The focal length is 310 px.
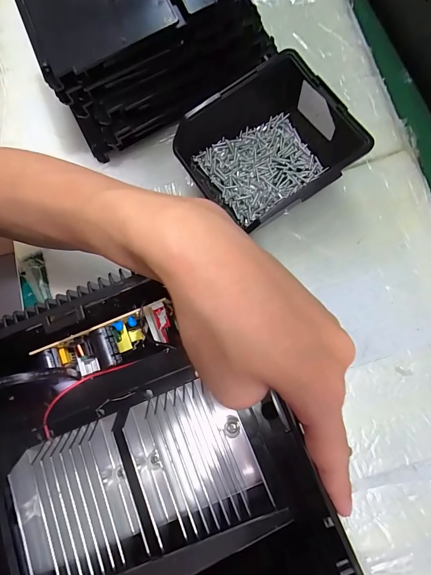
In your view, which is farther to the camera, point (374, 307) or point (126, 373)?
point (374, 307)

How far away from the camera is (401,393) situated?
272 mm

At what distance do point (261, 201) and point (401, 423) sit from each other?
233 mm

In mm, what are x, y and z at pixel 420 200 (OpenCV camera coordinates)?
(196, -83, 296)

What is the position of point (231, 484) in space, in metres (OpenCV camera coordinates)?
(0.010, 0.119, 0.186)

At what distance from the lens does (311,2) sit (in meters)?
0.35

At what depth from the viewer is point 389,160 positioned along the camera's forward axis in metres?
0.31

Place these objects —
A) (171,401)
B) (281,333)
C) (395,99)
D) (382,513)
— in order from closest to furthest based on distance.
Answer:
(281,333)
(171,401)
(382,513)
(395,99)

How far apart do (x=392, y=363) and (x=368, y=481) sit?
0.338 ft

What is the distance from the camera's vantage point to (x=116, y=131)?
30.0 centimetres

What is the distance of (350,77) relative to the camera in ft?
1.07

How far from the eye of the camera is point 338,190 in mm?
304

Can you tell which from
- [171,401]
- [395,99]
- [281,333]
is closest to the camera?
[281,333]

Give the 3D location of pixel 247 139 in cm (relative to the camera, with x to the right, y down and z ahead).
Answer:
(3.2, -14.8, 30.9)

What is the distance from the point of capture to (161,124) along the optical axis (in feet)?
1.03

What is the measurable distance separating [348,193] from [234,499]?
27.8 cm

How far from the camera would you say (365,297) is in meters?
0.29

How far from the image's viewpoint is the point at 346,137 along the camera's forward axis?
267 mm

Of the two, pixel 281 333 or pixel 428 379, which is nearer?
pixel 281 333

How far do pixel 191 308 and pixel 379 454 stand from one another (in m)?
0.24

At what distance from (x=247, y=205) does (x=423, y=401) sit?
235mm

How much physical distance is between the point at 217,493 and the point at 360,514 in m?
0.16

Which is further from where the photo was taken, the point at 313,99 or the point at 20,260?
the point at 20,260
